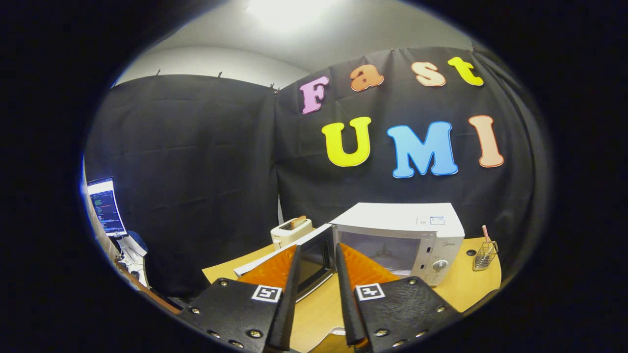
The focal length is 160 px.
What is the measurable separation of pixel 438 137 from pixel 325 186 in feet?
2.473

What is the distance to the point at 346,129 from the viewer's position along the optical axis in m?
0.912

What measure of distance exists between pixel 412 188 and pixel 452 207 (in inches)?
12.10

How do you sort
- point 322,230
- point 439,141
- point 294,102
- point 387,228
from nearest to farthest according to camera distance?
point 387,228, point 322,230, point 439,141, point 294,102

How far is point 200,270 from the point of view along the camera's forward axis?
2.310 feet

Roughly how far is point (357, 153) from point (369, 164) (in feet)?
0.328

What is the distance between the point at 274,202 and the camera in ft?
4.103

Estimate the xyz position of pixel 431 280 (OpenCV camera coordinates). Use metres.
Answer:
(0.314, 0.313, 0.276)

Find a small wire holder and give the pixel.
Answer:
(484,255)

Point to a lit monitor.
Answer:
[105, 206]

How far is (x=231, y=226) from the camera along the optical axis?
3.125 feet

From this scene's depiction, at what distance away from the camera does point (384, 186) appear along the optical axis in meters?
0.802

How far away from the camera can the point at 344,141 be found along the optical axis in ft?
3.031

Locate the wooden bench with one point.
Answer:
(319, 309)

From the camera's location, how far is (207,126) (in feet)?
2.708

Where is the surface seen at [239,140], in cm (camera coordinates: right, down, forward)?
(-56.8, -34.9, 102.1)

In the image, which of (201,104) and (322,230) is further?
(201,104)

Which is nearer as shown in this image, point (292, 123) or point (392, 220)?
point (392, 220)

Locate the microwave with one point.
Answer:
(397, 240)

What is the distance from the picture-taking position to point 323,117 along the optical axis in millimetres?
1006

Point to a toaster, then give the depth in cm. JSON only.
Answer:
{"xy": [292, 230], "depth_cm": 66.5}

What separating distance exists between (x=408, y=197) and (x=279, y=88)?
1.604 meters
